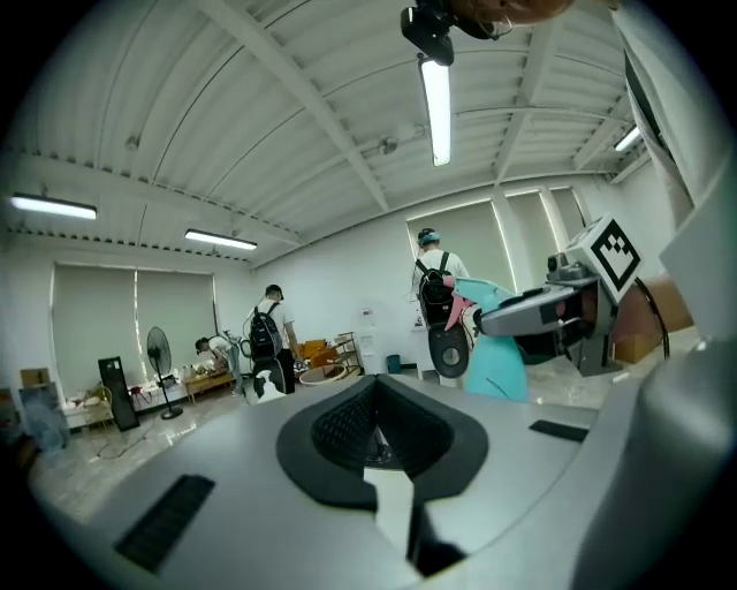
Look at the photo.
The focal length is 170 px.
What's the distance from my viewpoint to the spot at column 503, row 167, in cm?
179.6 centimetres

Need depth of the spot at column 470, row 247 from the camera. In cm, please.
263.4 centimetres

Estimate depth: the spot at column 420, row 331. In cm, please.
240.1 centimetres

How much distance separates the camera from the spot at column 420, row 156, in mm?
1826 millimetres

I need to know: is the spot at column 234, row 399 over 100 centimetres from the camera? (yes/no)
yes

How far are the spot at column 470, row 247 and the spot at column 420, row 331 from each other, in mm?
1642 millimetres

